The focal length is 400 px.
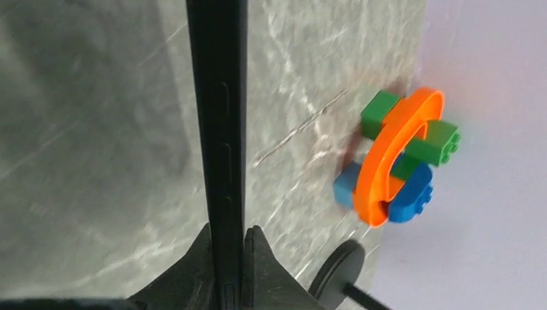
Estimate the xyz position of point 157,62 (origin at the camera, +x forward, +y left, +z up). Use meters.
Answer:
(0.169, 0.049, 0.039)

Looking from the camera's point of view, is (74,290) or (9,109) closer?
(9,109)

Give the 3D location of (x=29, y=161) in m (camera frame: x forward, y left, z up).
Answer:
(0.142, 0.090, -0.002)

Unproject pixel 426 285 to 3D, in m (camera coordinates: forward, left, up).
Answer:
(0.597, -0.229, -0.196)

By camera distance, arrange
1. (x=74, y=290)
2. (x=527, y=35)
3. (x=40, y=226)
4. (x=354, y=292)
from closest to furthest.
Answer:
(x=40, y=226) < (x=74, y=290) < (x=527, y=35) < (x=354, y=292)

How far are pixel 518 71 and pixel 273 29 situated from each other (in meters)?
0.242

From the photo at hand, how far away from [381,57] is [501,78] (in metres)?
0.114

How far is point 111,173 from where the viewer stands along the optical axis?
0.567 feet

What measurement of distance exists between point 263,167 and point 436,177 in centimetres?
28.2

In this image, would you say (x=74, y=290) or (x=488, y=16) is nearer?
(x=74, y=290)

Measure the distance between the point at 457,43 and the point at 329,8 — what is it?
17.4 cm

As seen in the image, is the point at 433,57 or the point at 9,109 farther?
the point at 433,57

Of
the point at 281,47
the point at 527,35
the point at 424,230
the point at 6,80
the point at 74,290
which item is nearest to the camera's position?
the point at 6,80

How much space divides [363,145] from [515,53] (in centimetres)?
14.2

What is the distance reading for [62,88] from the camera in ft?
0.464

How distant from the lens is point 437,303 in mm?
605

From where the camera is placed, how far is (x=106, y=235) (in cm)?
18.4

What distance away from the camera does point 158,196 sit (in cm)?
20.1

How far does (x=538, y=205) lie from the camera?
1.332ft

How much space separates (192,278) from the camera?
8.9 centimetres

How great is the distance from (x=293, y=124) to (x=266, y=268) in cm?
18.5

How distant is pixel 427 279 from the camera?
23.21 inches

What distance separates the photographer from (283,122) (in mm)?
263
